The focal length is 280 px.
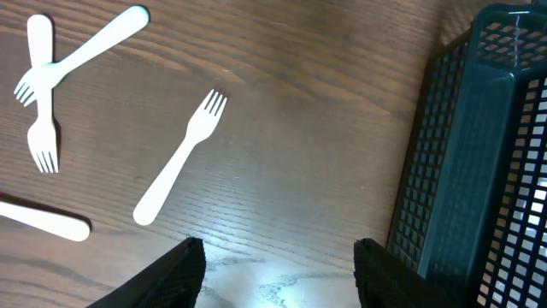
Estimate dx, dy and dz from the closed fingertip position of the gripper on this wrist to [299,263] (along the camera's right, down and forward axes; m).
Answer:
(0.028, 0.087, 0.213)

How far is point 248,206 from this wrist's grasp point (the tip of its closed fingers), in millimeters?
210

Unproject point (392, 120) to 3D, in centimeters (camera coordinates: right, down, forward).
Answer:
(12.9, -3.8, 30.4)

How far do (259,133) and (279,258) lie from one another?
5.48 inches

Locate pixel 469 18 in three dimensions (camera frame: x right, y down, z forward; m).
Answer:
(0.214, -0.150, 0.302)

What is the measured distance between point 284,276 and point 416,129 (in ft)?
0.705

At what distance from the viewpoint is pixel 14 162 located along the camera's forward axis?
287 millimetres

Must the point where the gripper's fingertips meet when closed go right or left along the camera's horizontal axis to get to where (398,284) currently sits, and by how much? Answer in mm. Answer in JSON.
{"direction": "right", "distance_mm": 29}

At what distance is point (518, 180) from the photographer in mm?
280

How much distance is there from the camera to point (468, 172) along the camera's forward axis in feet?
0.997

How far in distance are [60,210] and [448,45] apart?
42.6 centimetres

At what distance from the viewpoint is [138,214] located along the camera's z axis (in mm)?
294

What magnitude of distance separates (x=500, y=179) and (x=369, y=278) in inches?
12.09

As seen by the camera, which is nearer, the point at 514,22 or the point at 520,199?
the point at 514,22

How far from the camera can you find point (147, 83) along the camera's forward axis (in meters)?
0.290

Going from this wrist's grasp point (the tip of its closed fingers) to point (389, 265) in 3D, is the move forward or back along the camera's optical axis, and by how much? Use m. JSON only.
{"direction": "back", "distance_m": 0.024}

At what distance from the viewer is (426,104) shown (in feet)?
0.936

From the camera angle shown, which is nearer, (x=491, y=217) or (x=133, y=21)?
(x=133, y=21)

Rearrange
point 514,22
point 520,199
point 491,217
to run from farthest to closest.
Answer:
point 491,217
point 520,199
point 514,22

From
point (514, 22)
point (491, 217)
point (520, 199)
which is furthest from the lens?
point (491, 217)

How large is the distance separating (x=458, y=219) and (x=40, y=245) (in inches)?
17.95

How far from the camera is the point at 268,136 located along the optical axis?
0.981 feet

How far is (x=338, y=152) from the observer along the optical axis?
0.996 ft

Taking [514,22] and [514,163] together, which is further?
[514,163]

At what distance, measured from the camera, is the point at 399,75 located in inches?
11.89

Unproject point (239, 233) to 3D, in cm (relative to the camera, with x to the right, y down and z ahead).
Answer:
(-3.9, 8.7, 30.3)

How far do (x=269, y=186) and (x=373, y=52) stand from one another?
18.4 cm
